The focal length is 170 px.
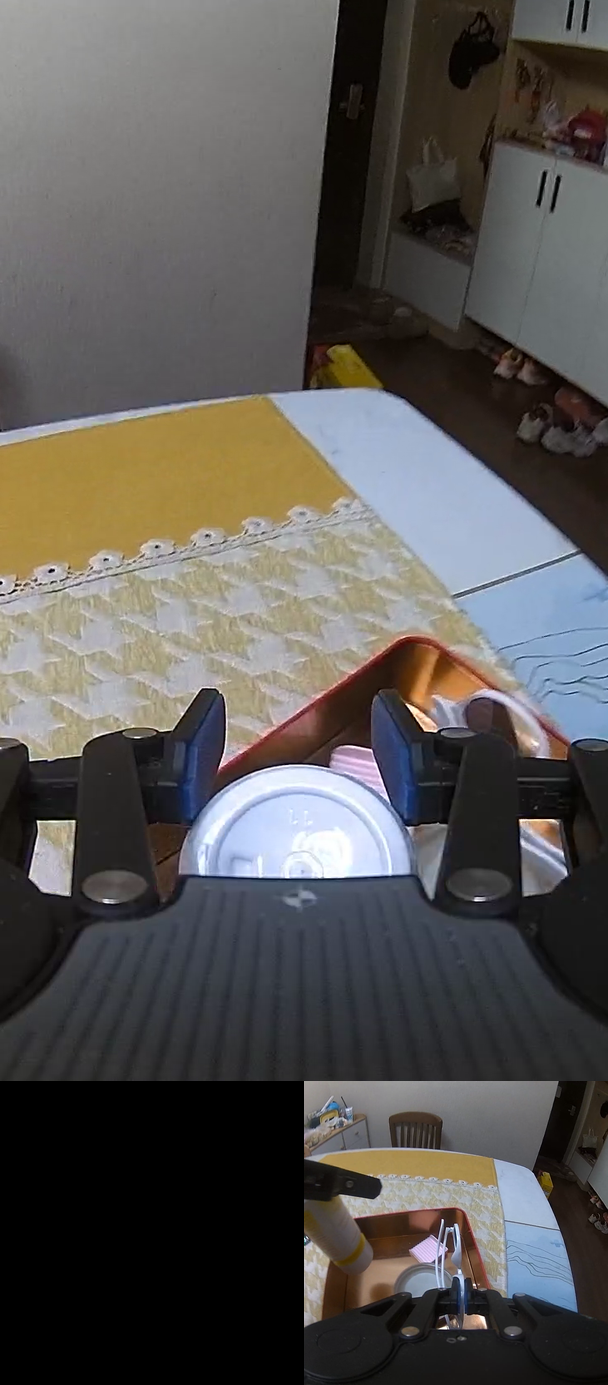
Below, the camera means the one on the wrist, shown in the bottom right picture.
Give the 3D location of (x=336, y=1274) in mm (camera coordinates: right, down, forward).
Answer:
(-154, 51, 179)

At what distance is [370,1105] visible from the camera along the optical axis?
88.7cm

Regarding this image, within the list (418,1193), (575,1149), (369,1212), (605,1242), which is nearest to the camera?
(369,1212)

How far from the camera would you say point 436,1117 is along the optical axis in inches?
33.20

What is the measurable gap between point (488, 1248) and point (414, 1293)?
14.0 cm

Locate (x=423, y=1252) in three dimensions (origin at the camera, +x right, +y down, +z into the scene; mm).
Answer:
(-47, 28, 248)

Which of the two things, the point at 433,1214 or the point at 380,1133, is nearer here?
the point at 433,1214

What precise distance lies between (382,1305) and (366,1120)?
1.41 m

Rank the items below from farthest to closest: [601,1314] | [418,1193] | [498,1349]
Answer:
1. [601,1314]
2. [418,1193]
3. [498,1349]

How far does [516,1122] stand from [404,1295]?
4.015ft

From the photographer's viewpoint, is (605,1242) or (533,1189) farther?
(605,1242)

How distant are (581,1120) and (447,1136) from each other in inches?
92.45

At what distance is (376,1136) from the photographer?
1.09 metres

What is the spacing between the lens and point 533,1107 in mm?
831

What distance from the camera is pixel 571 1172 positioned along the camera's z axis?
214.3 centimetres

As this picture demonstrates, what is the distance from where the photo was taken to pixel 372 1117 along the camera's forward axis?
0.96m

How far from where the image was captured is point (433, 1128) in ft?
3.06

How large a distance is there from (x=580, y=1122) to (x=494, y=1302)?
308.8cm

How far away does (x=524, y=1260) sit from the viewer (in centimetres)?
27.0

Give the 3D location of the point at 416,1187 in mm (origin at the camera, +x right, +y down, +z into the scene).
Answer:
(-89, -103, 374)

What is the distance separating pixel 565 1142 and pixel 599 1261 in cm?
209.1

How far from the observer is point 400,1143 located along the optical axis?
1117mm
